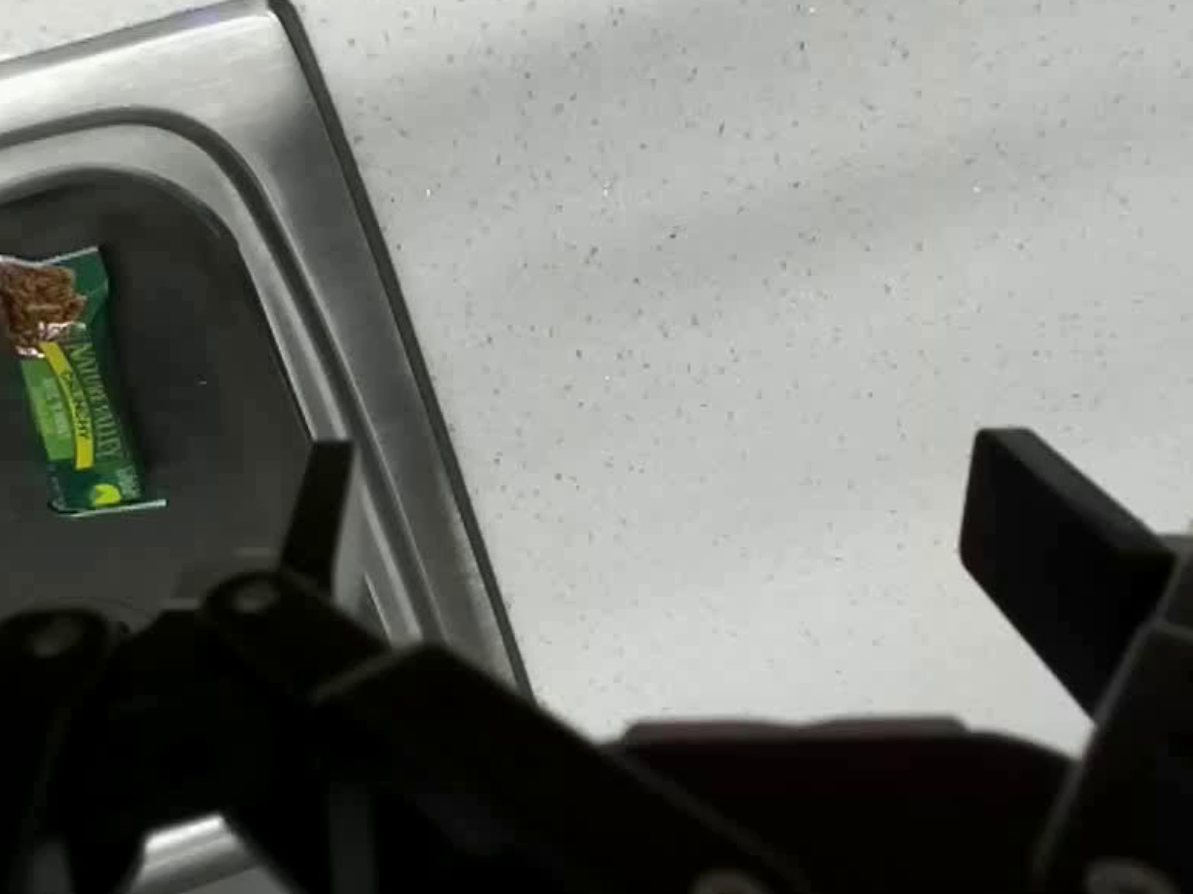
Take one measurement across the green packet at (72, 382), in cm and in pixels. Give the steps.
Actual size ≈ 13.0 cm
Opposite edges: (43, 260), (103, 510)
Size in the image = √((103 − 43)² + (510 − 260)²) = 257 px
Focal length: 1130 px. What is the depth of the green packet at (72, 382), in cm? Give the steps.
Distance from the camera = focal length × actual size ÷ size in the image = 1130 × 13.0 ÷ 257 = 57.2 cm
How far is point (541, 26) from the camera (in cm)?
39.0
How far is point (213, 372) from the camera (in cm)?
55.3
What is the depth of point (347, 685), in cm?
9.5
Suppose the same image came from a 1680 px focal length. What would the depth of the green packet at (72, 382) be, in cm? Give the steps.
Distance from the camera = focal length × actual size ÷ size in the image = 1680 × 13.0 ÷ 257 = 85.0 cm
